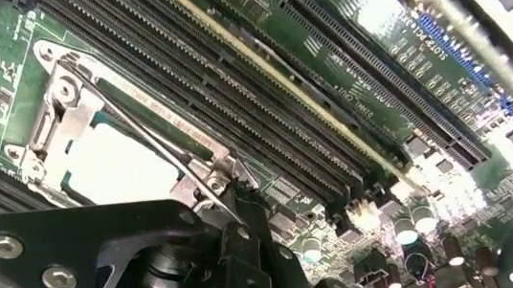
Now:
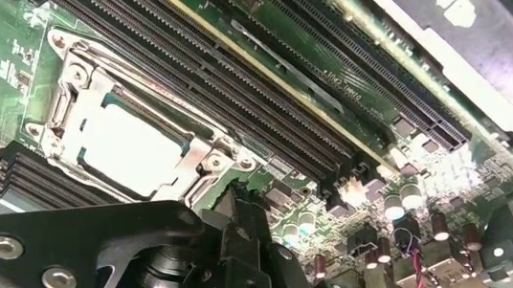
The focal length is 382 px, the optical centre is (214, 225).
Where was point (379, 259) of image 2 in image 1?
[389, 287]
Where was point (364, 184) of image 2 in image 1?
[379, 206]
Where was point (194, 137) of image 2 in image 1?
[192, 158]
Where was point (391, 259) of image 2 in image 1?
[401, 287]
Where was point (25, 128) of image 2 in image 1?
[3, 151]
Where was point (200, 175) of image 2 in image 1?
[197, 200]
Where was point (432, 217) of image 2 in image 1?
[444, 241]
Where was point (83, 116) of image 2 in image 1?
[69, 137]
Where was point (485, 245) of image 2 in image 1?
[501, 270]
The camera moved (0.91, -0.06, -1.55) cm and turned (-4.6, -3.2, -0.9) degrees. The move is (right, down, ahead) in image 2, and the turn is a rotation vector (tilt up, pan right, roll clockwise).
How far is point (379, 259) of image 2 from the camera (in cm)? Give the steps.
In image 1: (389, 287)
Lens distortion: small
Without the rotation = (389, 287) rotated by (4.6, 3.2, 0.9) degrees = (413, 260)
Parallax in x = 413 - 379 = 34 px
Pixels from centre = 413 - 214 = 199 px
Depth = (focal length * move right - pixels from centre * move ahead) / parallax = (382 * 0.91 - 199 * (-1.55)) / 34 = (347.62 - (-308.45)) / 34 = 656.07 / 34 = 19.3 cm
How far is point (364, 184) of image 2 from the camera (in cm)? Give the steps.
In image 1: (379, 206)
Lens distortion: small
Without the rotation = (379, 206) rotated by (4.6, 3.2, 0.9) degrees = (407, 177)
Parallax in x = 407 - 364 = 43 px
Pixels from centre = 407 - 214 = 193 px
Depth = (focal length * move right - pixels from centre * move ahead) / parallax = (382 * 0.91 - 193 * (-1.55)) / 43 = (347.62 - (-299.15)) / 43 = 646.77 / 43 = 15.0 cm
